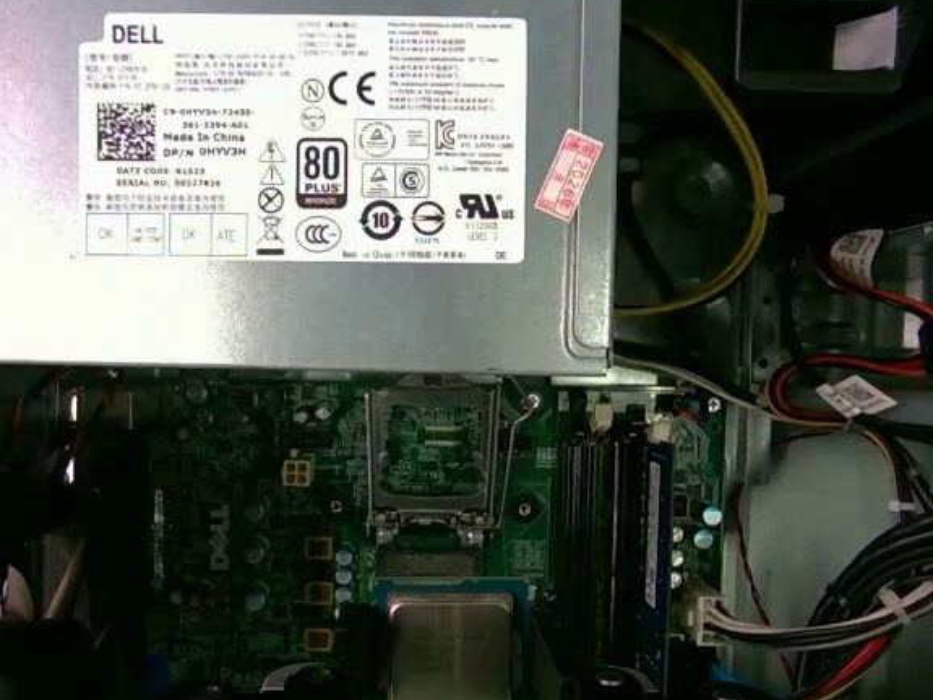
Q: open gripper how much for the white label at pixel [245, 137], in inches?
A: roughly 1.6 inches
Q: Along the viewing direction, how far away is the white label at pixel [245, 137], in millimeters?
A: roughly 111 millimeters
